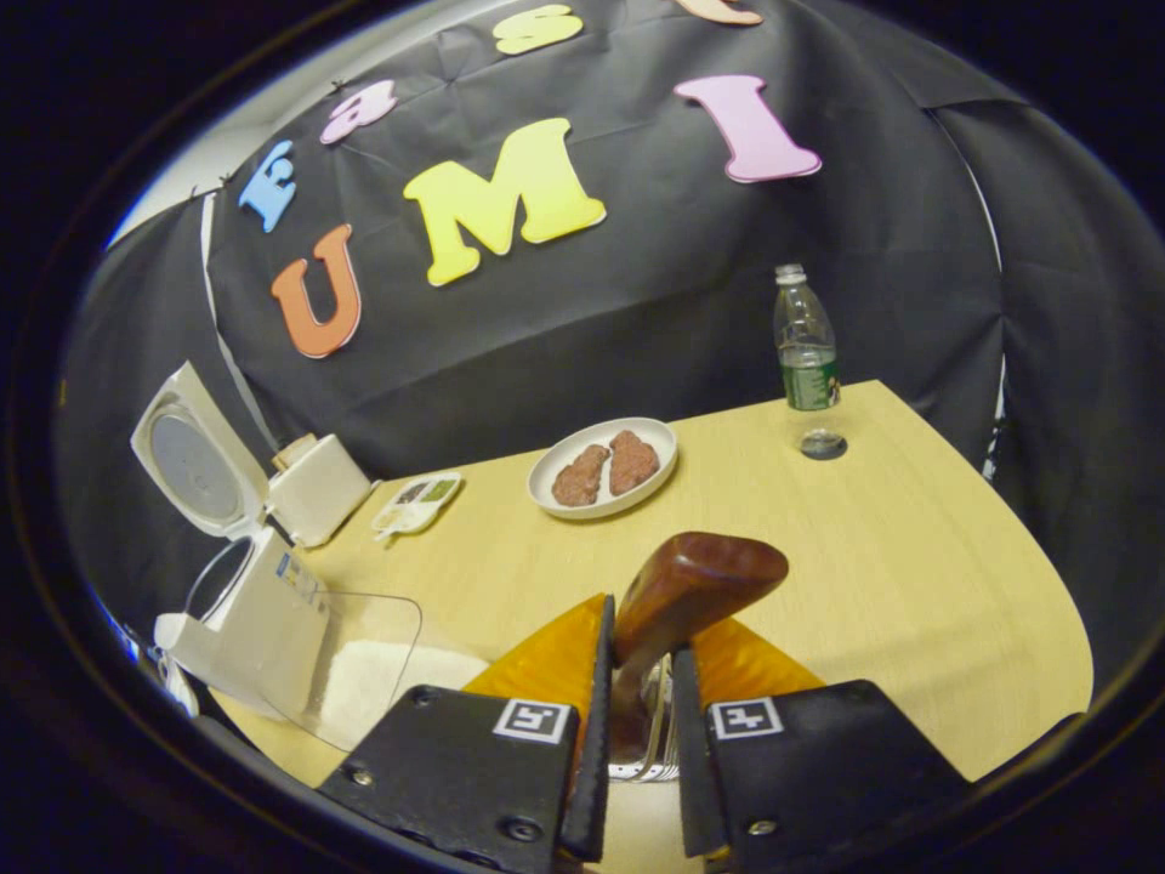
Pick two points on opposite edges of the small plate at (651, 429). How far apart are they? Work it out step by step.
True size ≈ 19.6 cm
Opposite edges: (531, 498), (676, 440)
Apparent size = √((676 - 531)² + (498 - 440)²) = 156 px
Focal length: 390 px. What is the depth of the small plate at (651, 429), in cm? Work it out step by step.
Depth = focal length · true size / apparent size = 390 · 19.6 / 156 = 49.0 cm
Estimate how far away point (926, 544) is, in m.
0.235
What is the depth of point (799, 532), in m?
0.305
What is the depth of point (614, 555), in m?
0.356
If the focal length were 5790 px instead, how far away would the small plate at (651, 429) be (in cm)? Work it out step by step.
Depth = focal length · true size / apparent size = 5790 · 19.6 / 156 = 727.5 cm
